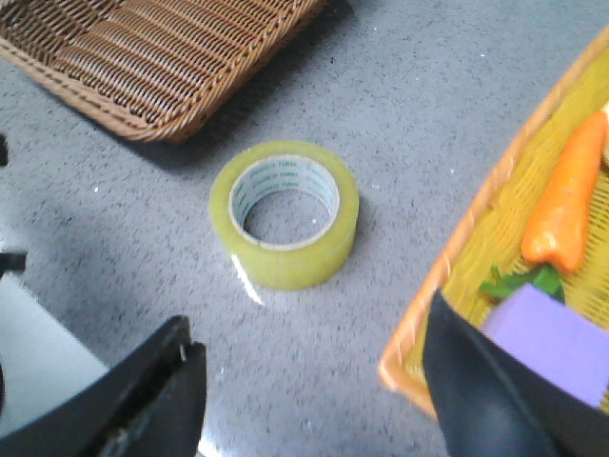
Query: To drag the purple sponge at (534,327) away from the tape at (271,167), should I pull it leftward in the picture?
Result: no
Query: Suppose the image is mirrored top-to-bottom; is the purple sponge at (534,327) then positioned higher in it than the tape at (271,167)?
Result: yes
Query: Suppose the camera faces due south. Is the tape at (271,167) on the west or east side of the purple sponge at (534,327)?
Result: east
Query: Drag the yellow basket at (485,240) horizontally toward the nearest side edge of the frame. Which of its sides is at the front, left or right?
Result: right
